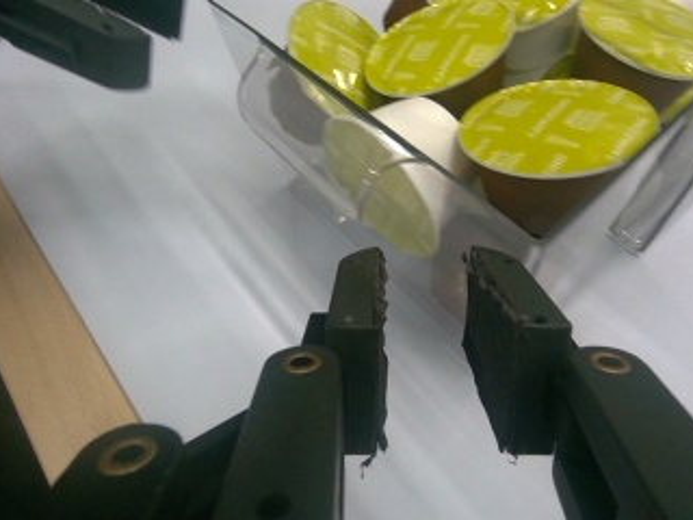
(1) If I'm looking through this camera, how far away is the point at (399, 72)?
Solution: 0.158 m
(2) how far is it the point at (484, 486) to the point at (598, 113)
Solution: 0.127 m
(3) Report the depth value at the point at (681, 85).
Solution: 0.143 m
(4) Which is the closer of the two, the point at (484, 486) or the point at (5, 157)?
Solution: The point at (484, 486)
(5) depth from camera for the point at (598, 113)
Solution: 0.124 m
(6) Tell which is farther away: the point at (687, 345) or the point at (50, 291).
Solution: The point at (50, 291)
